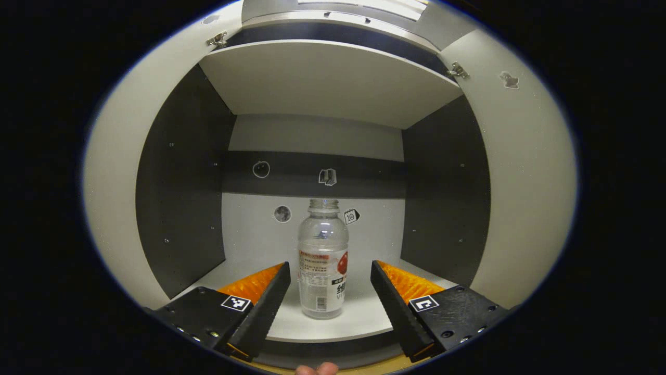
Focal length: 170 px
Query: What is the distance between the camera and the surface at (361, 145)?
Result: 415 millimetres.
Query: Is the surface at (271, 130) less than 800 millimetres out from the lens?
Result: Yes.
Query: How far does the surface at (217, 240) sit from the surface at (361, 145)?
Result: 446 millimetres.
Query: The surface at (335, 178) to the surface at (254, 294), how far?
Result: 337 millimetres.
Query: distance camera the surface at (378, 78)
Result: 247 millimetres.
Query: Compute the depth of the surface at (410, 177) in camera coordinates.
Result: 406 millimetres.
